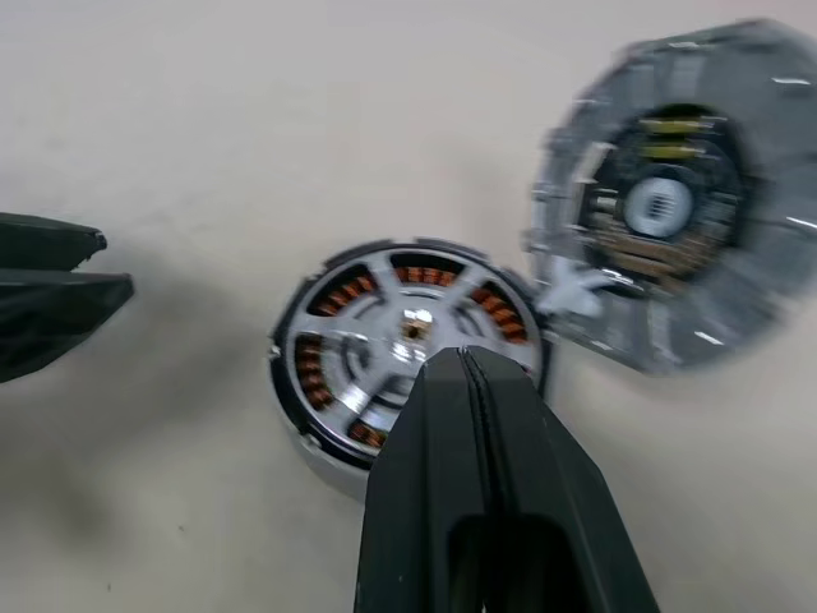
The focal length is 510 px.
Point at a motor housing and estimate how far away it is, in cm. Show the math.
Location: (407, 363)
Edge pixels: (285, 412), (513, 274)
Size in the image = √((513 − 285)² + (412 − 274)²) = 267 px
True size ≈ 8.1 cm
Depth = focal length × true size / size in the image = 510 × 8.1 / 267 = 15.5 cm
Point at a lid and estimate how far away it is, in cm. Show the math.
Location: (684, 204)
Edge pixels: (671, 37), (671, 370)
Size in the image = 370 − 37 = 333 px
True size ≈ 8.2 cm
Depth = focal length × true size / size in the image = 510 × 8.2 / 333 = 12.6 cm
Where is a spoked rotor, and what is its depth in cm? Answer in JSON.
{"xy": [411, 325], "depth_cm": 14.6}
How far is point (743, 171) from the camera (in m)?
0.113
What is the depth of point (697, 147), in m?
0.122
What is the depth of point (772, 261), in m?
0.107
